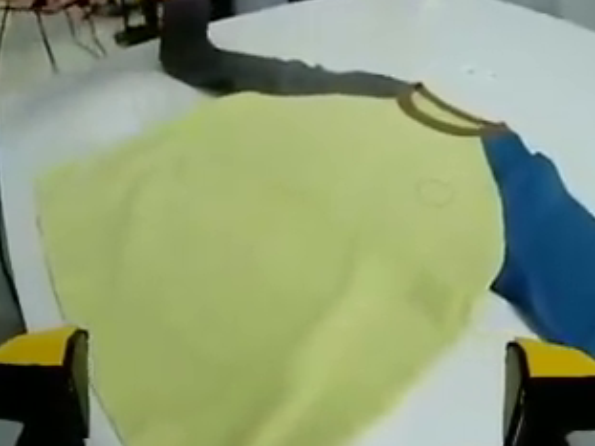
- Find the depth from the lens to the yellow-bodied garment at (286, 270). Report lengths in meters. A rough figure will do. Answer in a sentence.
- It's roughly 0.27 m from the lens.
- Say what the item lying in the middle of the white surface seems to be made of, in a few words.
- Soft fabric, perhaps cotton.
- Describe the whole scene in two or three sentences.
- A long-sleeved shirt with a pale yellow body, one dark grey sleeve, one blue sleeve and a brown collar lies on a white surface. Two black gripper fingers with yellow tops show at the lower left and lower right edges. Some blurry dark objects and thin legs are visible in the background at the top left.
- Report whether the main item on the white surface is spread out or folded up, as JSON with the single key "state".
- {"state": "spread out"}
